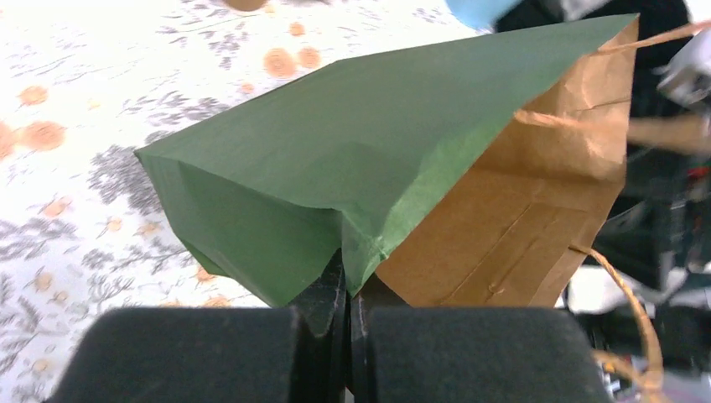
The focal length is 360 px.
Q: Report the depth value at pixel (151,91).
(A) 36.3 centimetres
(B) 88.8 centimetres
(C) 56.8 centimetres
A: (A) 36.3 centimetres
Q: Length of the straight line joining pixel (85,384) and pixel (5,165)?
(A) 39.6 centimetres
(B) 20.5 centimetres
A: (A) 39.6 centimetres
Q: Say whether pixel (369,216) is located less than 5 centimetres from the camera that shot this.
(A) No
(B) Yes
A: (A) No
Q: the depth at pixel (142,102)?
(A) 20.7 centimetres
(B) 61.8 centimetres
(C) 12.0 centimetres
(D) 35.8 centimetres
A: (D) 35.8 centimetres
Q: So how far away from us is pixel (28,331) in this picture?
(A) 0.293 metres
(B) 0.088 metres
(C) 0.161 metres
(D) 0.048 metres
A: (A) 0.293 metres
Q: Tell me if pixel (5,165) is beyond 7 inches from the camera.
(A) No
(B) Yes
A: (B) Yes
